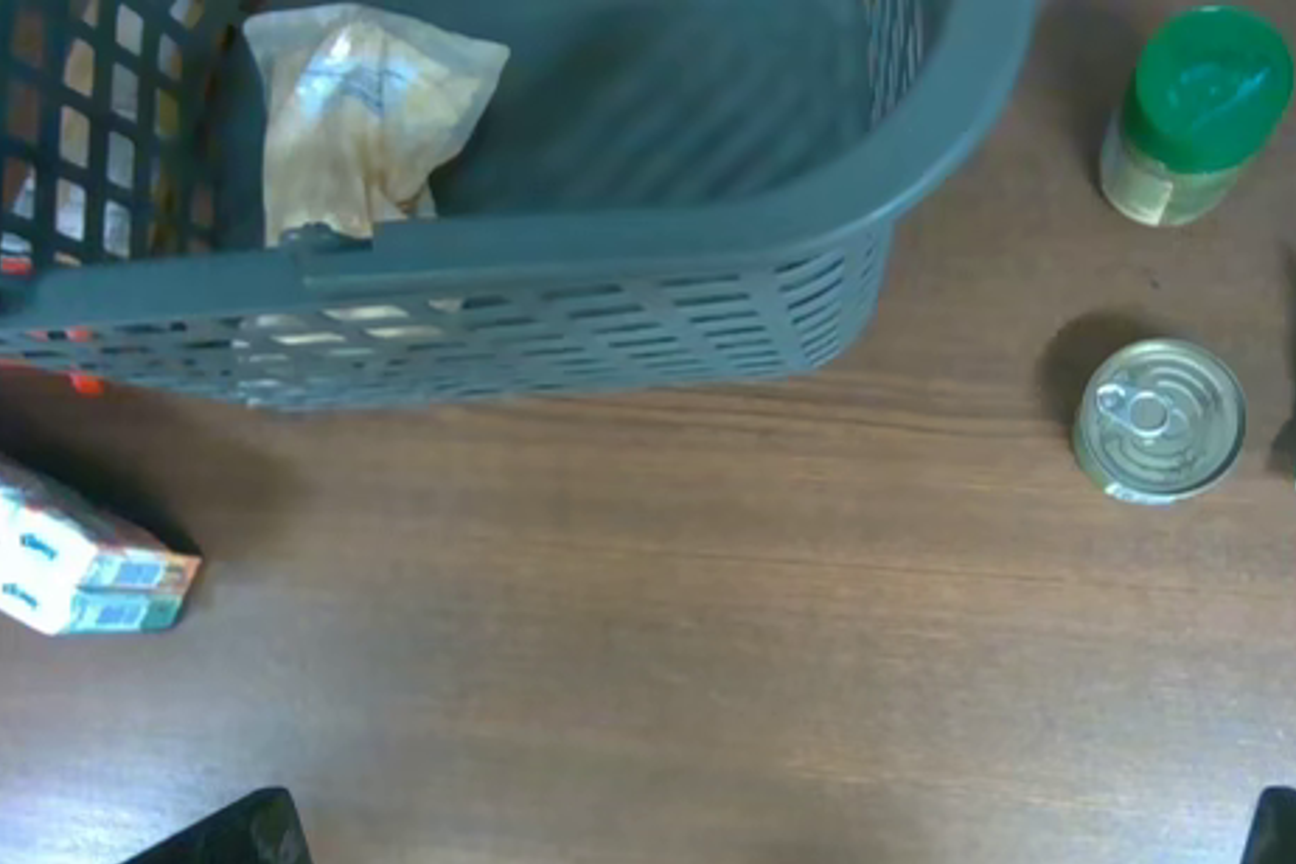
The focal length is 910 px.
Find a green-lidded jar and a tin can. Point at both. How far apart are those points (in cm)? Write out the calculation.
Green-lidded jar: at (1210, 93), depth ≈ 39.0 cm
Tin can: at (1159, 422), depth ≈ 42.9 cm
Difference in the image plane ≈ 13.8 cm
Depth difference = 42.9 - 39.0 = 3.9 cm
Total distance = √(difference in the image plane² + depth difference²) = √(13.8² + 3.9²) = 14.3 cm
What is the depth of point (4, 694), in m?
0.526
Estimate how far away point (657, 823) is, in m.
0.468
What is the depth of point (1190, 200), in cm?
43.5
